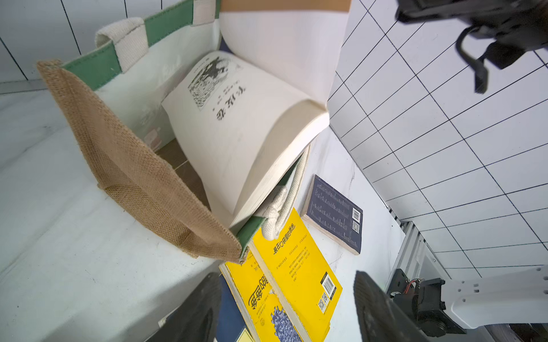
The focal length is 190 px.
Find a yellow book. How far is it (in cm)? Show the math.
Position in the image: (267, 321)
Edges: (241, 313), (275, 294)
Size in pixels = √((275 - 241)² + (313 - 294)²) = 39 px
Physical size ≈ 6.3 cm
Distance from the camera = focal length · physical size / size in pixels = 190 · 6.3 / 39 = 30.7 cm
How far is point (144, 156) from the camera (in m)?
0.137
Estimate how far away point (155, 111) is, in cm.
24.6
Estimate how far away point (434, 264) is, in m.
0.653
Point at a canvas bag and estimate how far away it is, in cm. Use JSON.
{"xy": [109, 89], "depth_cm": 17.8}
